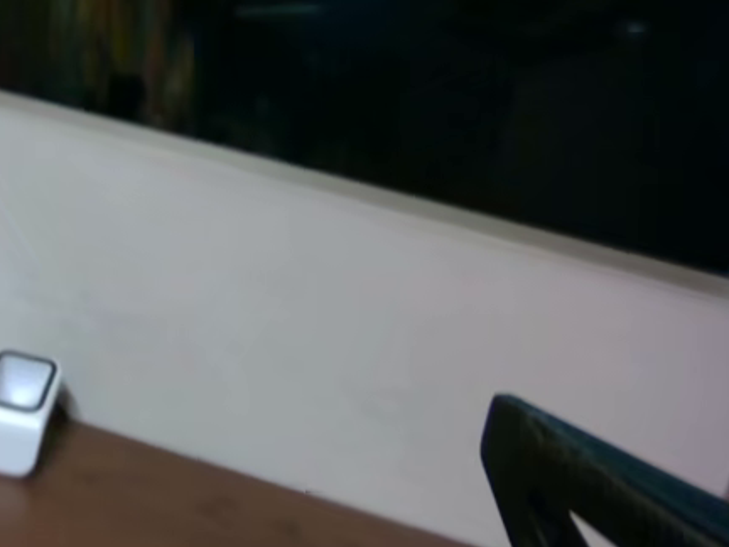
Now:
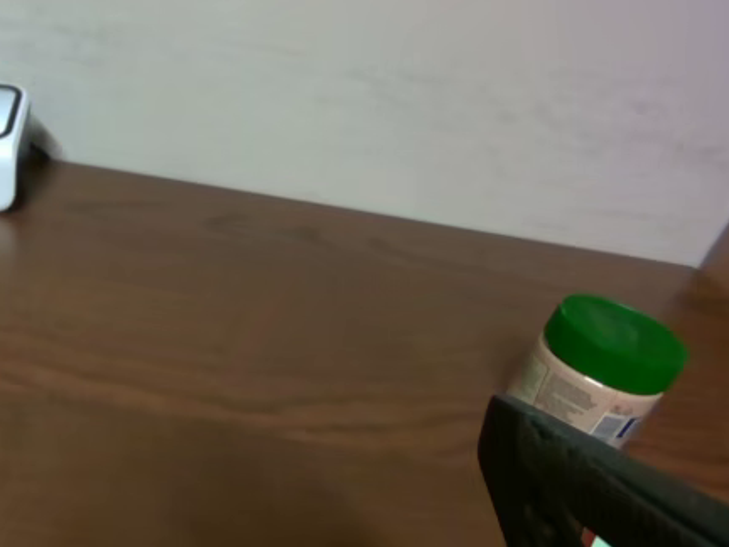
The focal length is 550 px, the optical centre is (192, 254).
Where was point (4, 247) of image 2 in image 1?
[17, 514]
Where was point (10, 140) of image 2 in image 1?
[41, 414]
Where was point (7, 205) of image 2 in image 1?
[27, 472]
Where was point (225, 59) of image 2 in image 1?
[230, 358]
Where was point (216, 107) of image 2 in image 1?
[219, 394]
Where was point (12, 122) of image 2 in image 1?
[45, 396]
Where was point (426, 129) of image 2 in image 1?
[400, 437]
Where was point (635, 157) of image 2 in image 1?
hidden
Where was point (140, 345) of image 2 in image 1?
out of view
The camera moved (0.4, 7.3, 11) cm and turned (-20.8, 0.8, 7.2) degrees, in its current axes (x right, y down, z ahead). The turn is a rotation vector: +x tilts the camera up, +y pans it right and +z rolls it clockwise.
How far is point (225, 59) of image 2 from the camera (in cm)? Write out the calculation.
In image 1: (230, 358)
Lens distortion: small
Without the rotation = (230, 358) rotated by (20.8, -0.8, -7.2) degrees = (222, 151)
Shift in y = 151 − 59 = 92 px
Pixels from centre = 151 − 254 = -103 px
Depth = (focal length × move down − pixels from centre × move ahead) / shift = (550 × 7.3 − (-103) × 11) / 92 = (4015 − (-1133)) / 92 = 5148 / 92 = 56.0 cm
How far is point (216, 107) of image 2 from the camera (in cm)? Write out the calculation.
In image 1: (219, 394)
Lens distortion: small
Without the rotation = (219, 394) rotated by (20.8, -0.8, -7.2) degrees = (215, 188)
Shift in y = 188 − 107 = 81 px
Pixels from centre = 188 − 254 = -66 px
Depth = (focal length × move down − pixels from centre × move ahead) / shift = (550 × 7.3 − (-66) × 11) / 81 = (4015 − (-726)) / 81 = 4741 / 81 = 58.5 cm
